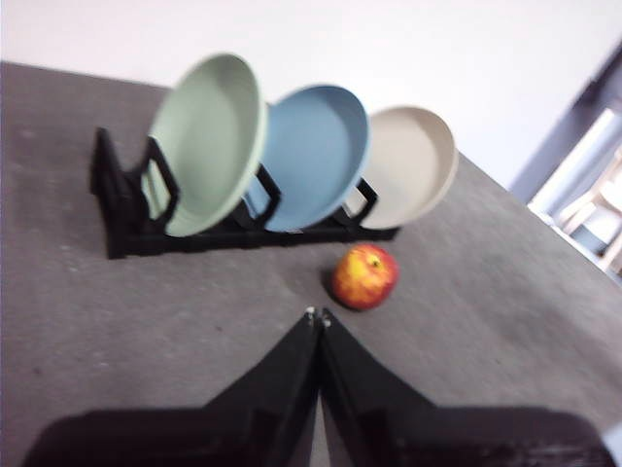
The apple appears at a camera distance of 474 millimeters.
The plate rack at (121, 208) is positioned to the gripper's left.
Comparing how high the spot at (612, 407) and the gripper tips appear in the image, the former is lower.
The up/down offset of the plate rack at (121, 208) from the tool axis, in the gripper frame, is 49 millimeters down.
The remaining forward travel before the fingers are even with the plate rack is 275 millimeters.
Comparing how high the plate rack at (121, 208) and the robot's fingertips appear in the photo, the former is higher.
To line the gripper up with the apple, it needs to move 50 millimeters to the right.
